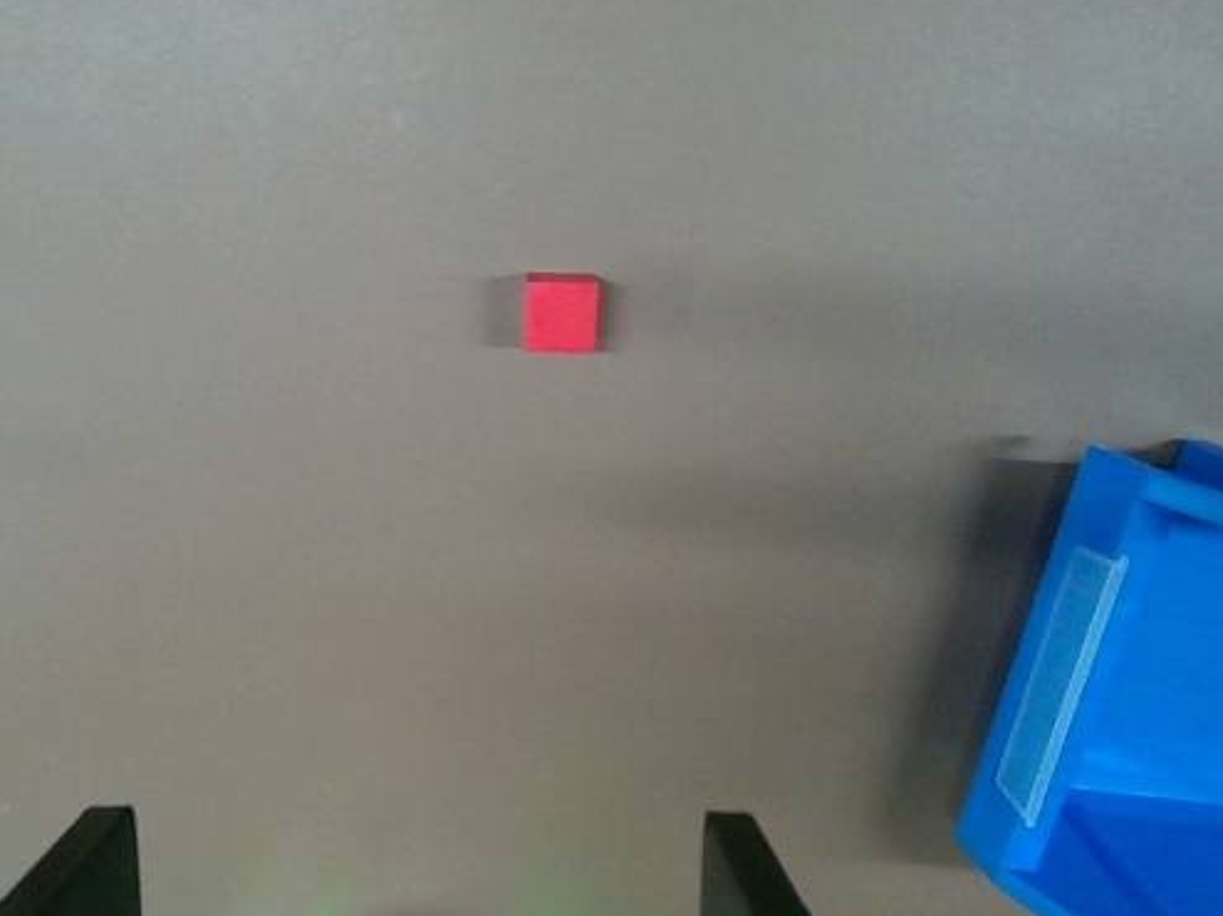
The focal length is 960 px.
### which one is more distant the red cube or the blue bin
That would be the blue bin.

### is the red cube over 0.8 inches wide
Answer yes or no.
Yes

